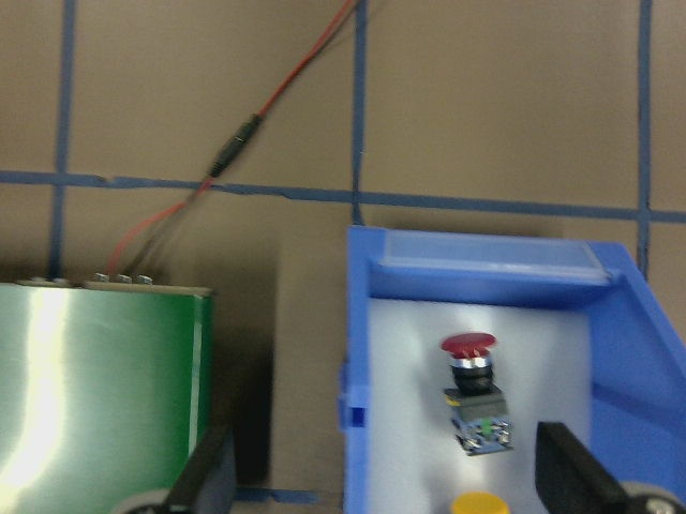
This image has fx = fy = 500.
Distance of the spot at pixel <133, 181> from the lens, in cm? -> 40.0 cm.
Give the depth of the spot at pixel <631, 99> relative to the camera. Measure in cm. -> 41.4 cm.
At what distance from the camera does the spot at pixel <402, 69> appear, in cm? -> 41.0 cm.
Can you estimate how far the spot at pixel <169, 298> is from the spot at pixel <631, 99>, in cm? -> 39.8 cm.
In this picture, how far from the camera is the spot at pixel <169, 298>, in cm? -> 32.8 cm.
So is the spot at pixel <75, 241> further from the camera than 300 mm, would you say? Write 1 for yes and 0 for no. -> 1
